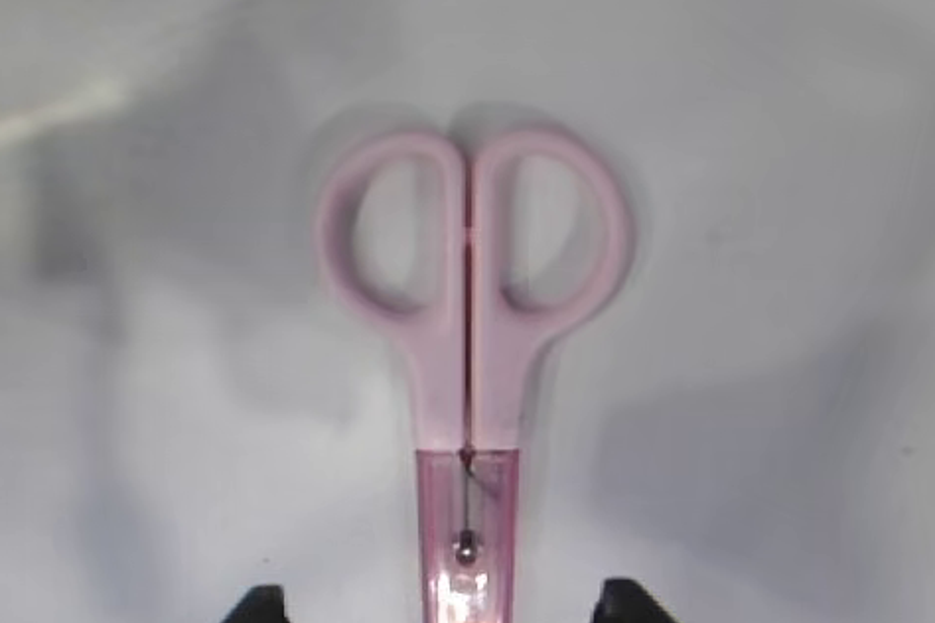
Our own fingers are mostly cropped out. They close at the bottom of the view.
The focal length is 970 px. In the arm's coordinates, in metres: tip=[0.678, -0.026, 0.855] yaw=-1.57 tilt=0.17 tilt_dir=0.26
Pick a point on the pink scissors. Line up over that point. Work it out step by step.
Pink scissors: pixel (470, 424)
Going straight down, the gripper lands at: (442, 468)
Error right in the image ≈ 0.005 m
Error up in the image ≈ 0.008 m
Image right, in the arm's axes = (cos(yaw), sin(yaw)) = (cos(-1.57), sin(-1.57)) = (0.001, -1.000)
Image up, in the arm's axes = (-sin(yaw), cos(yaw)) = (1.000, 0.001)
Move = error right × image right + error up × image up = 0.005 × (0.001, -1.000) + 0.008 × (1.000, 0.001) = (0.008, -0.005) m
New position = tip + move = (0.678, -0.026) + (0.008, -0.005) = (0.686, -0.031) m
Distance to move = √(0.008² + (-0.005)²) = 0.009 m
Lined up before the move (within 0.02 m)? 0.009 < 0.02, so yes
